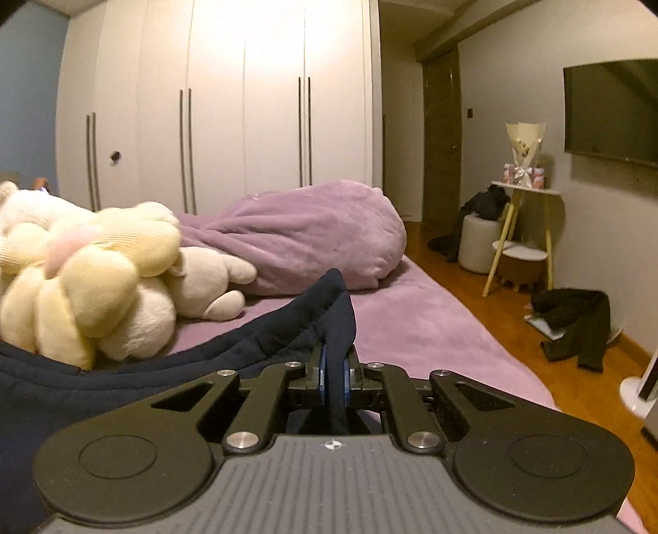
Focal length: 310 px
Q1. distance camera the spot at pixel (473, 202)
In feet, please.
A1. 6.8

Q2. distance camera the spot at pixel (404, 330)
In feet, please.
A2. 1.7

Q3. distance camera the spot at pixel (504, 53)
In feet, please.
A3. 5.3

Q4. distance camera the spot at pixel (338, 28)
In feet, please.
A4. 5.0

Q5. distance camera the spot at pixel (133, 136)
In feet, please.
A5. 5.3

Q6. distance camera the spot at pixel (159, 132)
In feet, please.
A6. 5.4

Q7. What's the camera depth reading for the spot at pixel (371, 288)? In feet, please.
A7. 2.3

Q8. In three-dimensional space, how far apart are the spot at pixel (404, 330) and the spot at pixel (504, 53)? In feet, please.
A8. 8.1

